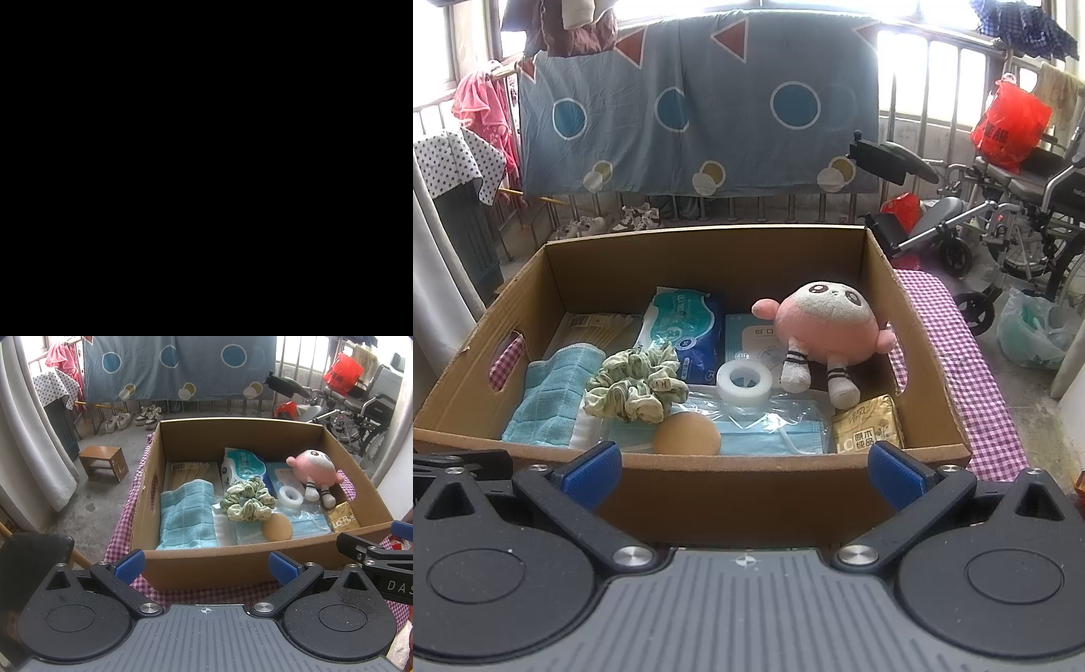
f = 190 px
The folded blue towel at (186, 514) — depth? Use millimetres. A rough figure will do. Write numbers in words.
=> two hundred eighty-eight millimetres
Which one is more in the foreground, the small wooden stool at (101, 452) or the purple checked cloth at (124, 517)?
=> the purple checked cloth
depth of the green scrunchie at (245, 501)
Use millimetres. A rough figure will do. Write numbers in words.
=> two hundred seventy-eight millimetres
